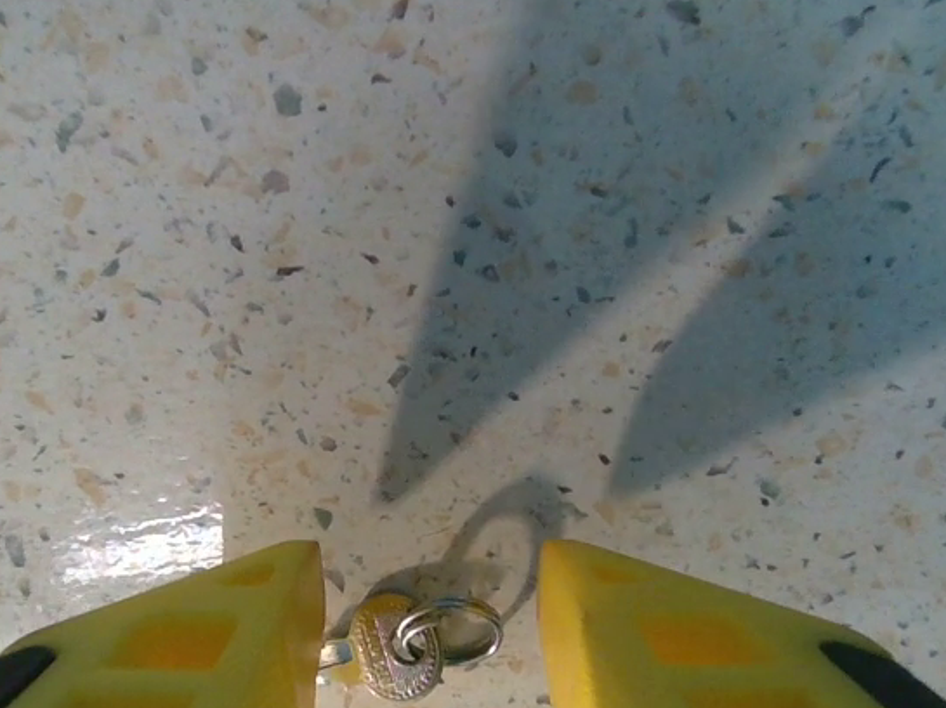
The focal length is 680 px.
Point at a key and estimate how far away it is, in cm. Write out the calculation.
Location: (396, 674)
Edge pixels: (350, 630), (444, 665)
Span in the image = sqrt((444 - 350)^2 + (665 - 630)^2) = 100 px
True span: about 1.5 cm
Distance = focal length * true span / span in the image = 680 * 1.5 / 100 = 10.2 cm
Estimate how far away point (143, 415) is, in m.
0.095
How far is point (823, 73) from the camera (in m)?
0.084
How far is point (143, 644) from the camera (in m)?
0.071
